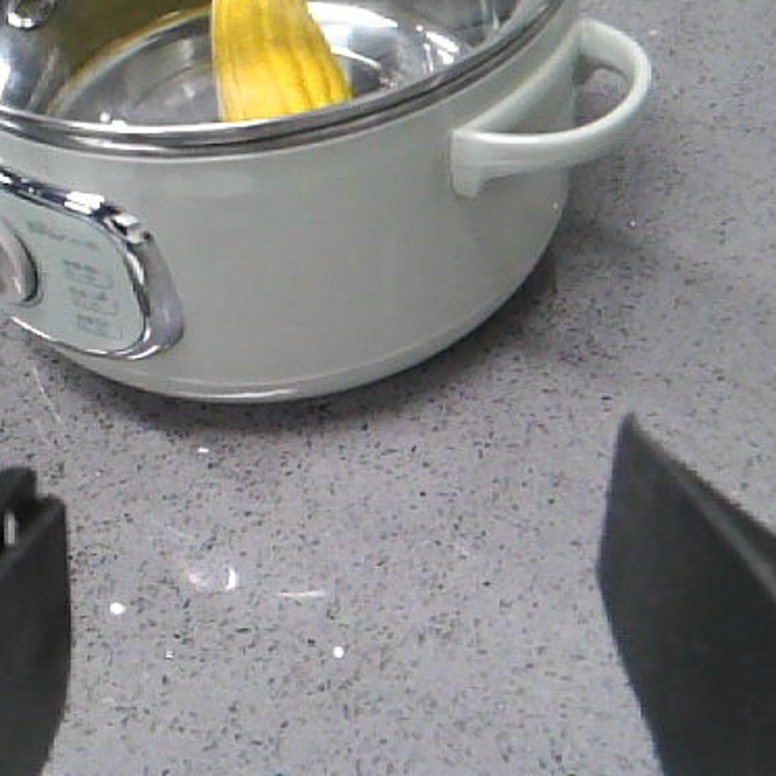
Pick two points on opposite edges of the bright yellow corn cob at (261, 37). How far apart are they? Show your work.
Real size: about 4.3 cm
Endpoints: (212, 46), (321, 28)
Size in the image = sqrt((321 - 212)^2 + (46 - 28)^2) = 110 px
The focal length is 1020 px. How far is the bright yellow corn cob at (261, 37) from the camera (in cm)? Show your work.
Distance from the camera = focal length * real size / size in the image = 1020 * 4.3 / 110 = 39.9 cm
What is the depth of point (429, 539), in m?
0.342
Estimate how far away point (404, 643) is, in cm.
31.9
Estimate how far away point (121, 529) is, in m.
0.355
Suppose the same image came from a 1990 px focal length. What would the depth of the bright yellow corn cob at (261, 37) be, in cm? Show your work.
Distance from the camera = focal length * real size / size in the image = 1990 * 4.3 / 110 = 77.8 cm
